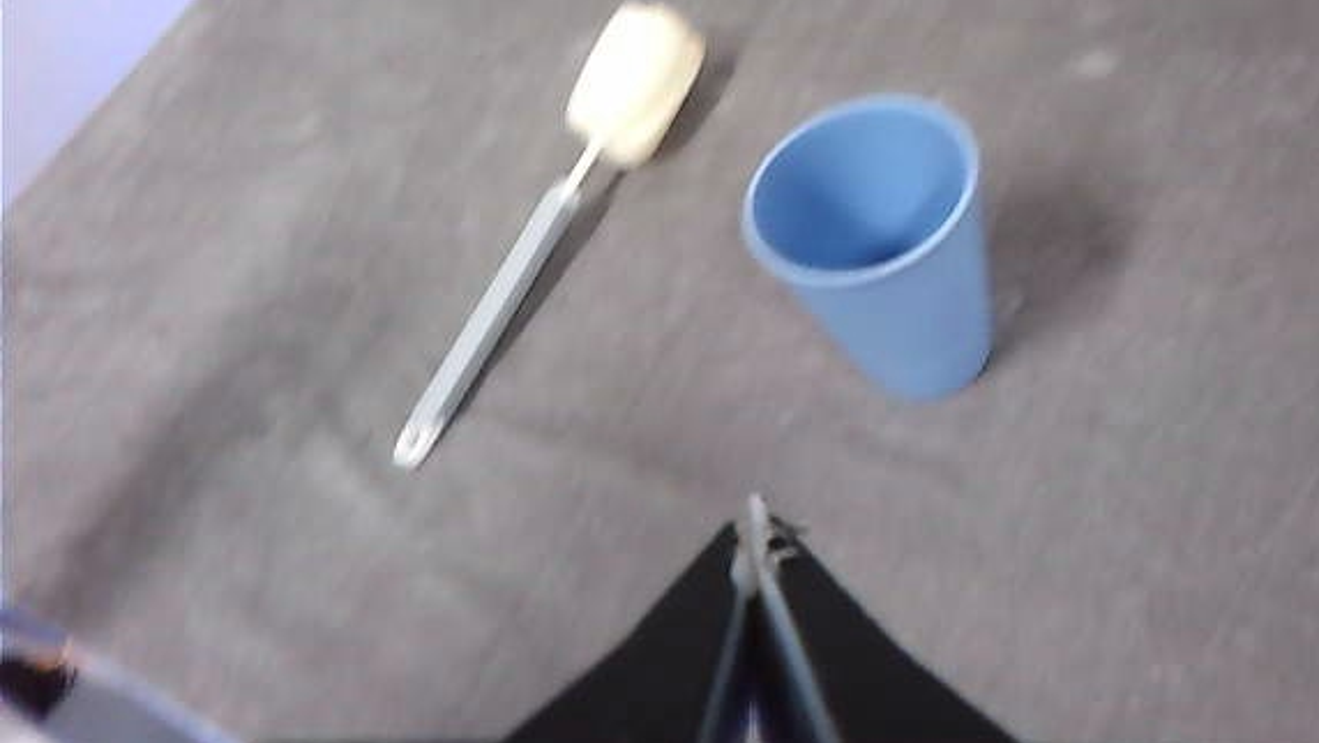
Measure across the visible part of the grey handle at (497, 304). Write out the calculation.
Physical size ≈ 16.8 cm
Opposite edges: (400, 465), (571, 185)
Size in the image = √((571 - 400)² + (465 - 185)²) = 328 px
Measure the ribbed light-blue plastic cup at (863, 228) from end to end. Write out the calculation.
Physical size ≈ 10.7 cm
Opposite edges: (853, 100), (875, 378)
Size in the image = √((875 - 853)² + (378 - 100)²) = 279 px
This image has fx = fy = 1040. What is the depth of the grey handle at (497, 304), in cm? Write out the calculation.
Distance = focal length × physical size / size in the image = 1040 × 16.8 / 328 = 53.3 cm
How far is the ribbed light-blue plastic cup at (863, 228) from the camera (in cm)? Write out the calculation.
Distance = focal length × physical size / size in the image = 1040 × 10.7 / 279 = 39.9 cm
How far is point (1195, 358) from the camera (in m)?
0.40
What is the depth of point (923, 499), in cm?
40.5
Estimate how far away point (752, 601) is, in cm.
10.9
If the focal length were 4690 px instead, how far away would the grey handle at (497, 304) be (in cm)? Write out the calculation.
Distance = focal length × physical size / size in the image = 4690 × 16.8 / 328 = 240.2 cm
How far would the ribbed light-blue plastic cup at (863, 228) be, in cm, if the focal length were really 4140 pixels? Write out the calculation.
Distance = focal length × physical size / size in the image = 4140 × 10.7 / 279 = 158.8 cm
